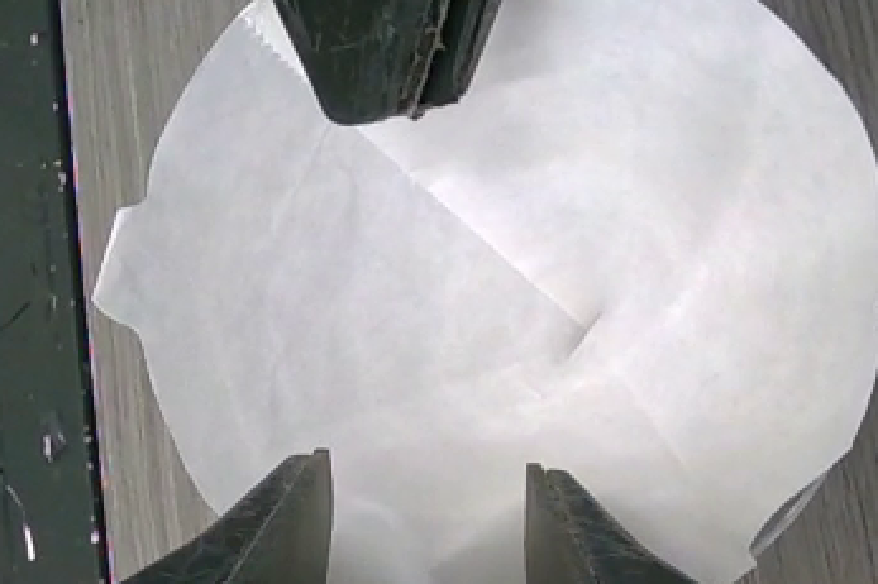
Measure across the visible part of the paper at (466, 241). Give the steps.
True size ≈ 11.0 cm
Edge pixels: (209, 57), (808, 485)
Size in pixels = √((808 − 209)² + (485 − 57)²) = 736 px
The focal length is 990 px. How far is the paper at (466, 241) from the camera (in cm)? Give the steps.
Depth = focal length × true size / size in pixels = 990 × 11.0 / 736 = 14.8 cm
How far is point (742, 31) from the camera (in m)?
0.131
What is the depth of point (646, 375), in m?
0.141
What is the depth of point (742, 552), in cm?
13.4
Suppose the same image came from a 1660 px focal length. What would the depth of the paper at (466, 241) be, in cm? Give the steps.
Depth = focal length × true size / size in pixels = 1660 × 11.0 / 736 = 24.8 cm
